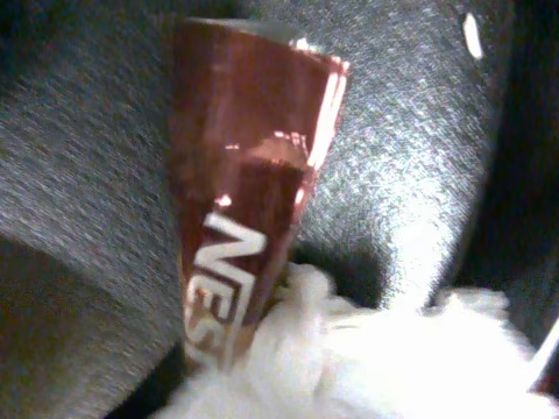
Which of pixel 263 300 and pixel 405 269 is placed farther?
pixel 405 269

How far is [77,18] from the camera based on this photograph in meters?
0.067

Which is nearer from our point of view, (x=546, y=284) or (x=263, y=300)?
(x=263, y=300)

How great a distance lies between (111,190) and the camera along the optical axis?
0.080 meters

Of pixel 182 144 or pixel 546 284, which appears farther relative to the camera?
pixel 546 284

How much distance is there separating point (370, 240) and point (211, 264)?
4.2 cm

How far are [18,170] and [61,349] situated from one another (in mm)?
47

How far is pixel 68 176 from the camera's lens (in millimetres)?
77

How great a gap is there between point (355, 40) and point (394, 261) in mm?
52

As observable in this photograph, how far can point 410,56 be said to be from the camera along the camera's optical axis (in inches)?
3.08

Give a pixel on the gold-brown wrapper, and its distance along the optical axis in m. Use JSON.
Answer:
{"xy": [245, 199], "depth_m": 0.064}

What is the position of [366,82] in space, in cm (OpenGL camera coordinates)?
(1.8, 2.6, -7.9)

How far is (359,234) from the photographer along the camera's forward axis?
3.61 inches

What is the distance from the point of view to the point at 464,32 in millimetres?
78

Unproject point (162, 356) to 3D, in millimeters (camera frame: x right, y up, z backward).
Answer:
(-31, -38, -97)

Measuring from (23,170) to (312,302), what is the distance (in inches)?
2.62

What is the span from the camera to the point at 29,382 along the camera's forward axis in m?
0.095

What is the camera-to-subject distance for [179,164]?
6.8cm

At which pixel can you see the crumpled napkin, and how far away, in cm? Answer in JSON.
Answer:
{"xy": [349, 348], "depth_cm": 7.6}
